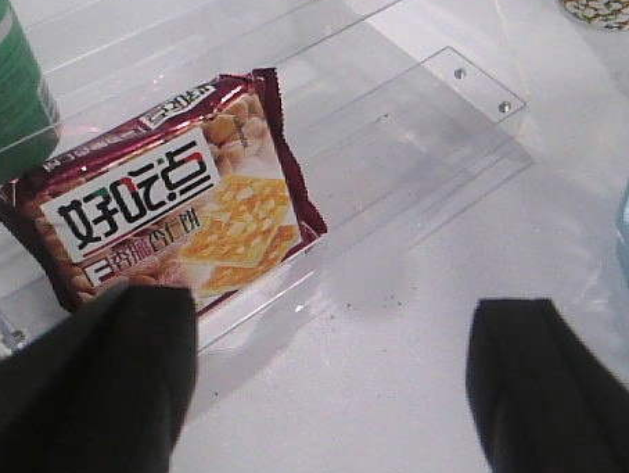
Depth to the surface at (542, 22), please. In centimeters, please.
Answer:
About 54.8 centimeters.
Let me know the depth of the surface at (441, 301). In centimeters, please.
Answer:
Maybe 40.9 centimeters.
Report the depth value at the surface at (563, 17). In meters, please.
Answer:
Roughly 0.550 meters from the viewpoint.
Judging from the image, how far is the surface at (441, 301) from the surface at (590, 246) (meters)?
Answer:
About 0.106 meters, straight-line.
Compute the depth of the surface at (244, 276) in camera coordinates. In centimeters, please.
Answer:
It's 39.5 centimeters away.
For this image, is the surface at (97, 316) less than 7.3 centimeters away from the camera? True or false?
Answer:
False
